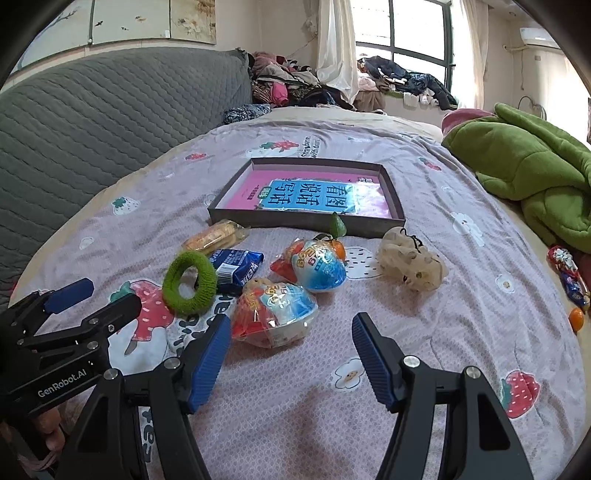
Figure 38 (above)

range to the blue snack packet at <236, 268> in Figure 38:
25 centimeters
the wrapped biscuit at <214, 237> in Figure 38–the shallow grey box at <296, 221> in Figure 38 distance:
12 centimeters
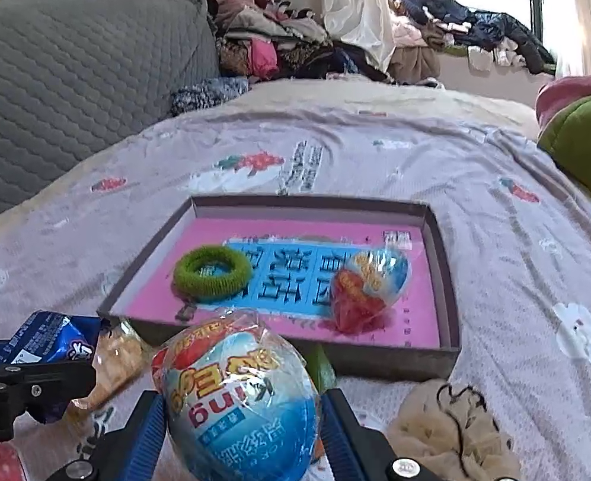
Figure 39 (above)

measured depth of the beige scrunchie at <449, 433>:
15 centimeters
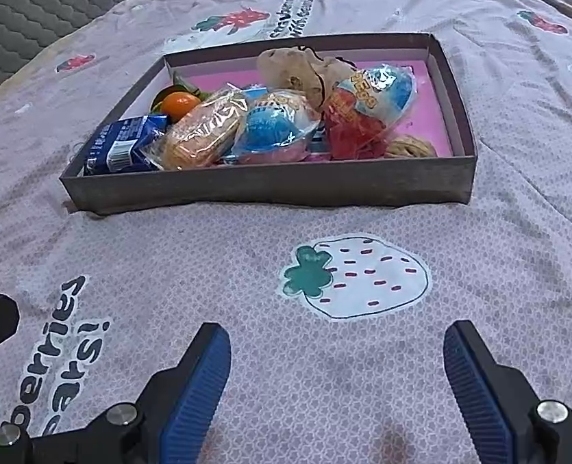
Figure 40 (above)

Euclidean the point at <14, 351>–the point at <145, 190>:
14 centimeters
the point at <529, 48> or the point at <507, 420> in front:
the point at <507, 420>
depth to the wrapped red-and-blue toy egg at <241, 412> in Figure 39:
9 centimeters
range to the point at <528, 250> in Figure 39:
38 centimeters
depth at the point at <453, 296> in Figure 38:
22 centimeters
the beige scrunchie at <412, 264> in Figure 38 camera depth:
21 centimeters
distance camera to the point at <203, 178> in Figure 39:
58 centimeters
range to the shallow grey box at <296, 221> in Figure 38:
32 centimeters
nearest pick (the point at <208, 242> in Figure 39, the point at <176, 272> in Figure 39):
the point at <176, 272> in Figure 39
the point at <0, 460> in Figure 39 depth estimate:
17 centimeters
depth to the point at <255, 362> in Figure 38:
18 centimeters
